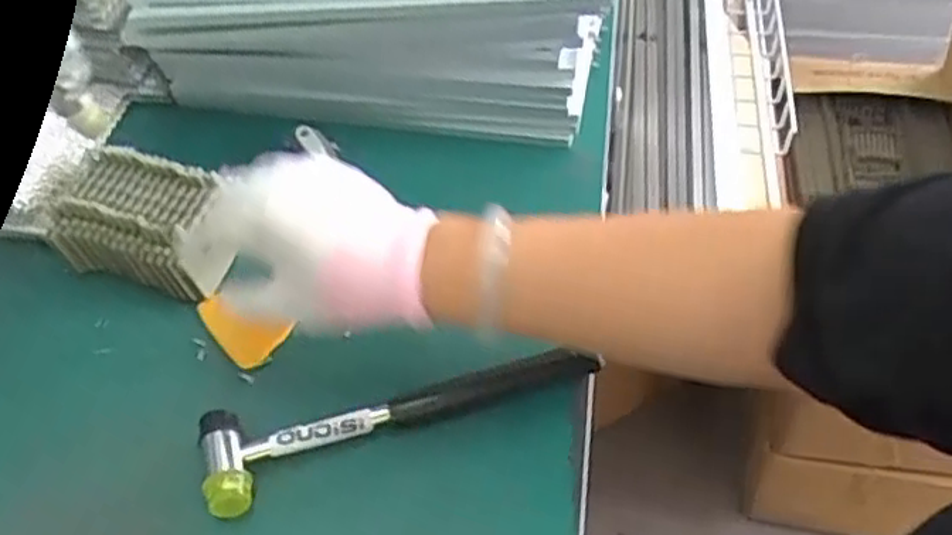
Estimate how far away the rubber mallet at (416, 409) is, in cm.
52.8
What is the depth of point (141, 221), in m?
0.59
